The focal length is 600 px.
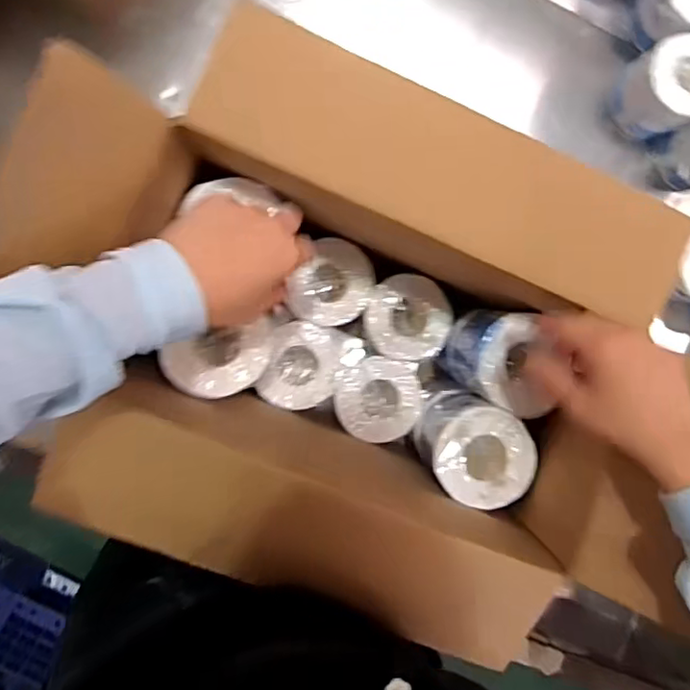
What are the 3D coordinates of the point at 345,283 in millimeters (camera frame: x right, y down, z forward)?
(4, -70, 665)

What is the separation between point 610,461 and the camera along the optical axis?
46.1cm

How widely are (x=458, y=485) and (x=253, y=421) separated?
203mm

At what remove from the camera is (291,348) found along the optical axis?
65.7 centimetres

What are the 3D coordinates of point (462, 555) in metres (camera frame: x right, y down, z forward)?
(0.094, 0.162, 0.480)

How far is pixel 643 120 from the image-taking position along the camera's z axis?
0.721 metres

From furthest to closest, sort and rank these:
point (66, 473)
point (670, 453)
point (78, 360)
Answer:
1. point (66, 473)
2. point (670, 453)
3. point (78, 360)

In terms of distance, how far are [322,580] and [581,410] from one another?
0.236 meters

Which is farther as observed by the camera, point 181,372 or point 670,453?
point 181,372

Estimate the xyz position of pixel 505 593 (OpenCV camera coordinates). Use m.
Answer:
(0.127, 0.191, 0.479)

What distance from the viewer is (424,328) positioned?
65.4 cm

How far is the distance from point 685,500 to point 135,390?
0.406 metres

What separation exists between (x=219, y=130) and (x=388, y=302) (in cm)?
27.6

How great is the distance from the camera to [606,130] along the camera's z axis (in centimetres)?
79.1

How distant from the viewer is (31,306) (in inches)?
12.22

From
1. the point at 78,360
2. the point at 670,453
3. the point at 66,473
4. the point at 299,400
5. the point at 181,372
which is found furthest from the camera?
the point at 299,400

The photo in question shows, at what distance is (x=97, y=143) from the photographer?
1.286 ft

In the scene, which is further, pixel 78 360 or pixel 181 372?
pixel 181 372

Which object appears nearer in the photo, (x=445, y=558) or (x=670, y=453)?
(x=670, y=453)

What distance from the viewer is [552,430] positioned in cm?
56.5

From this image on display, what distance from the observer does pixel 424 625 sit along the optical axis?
1.595 feet

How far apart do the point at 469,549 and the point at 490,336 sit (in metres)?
0.188

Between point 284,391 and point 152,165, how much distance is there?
0.297m
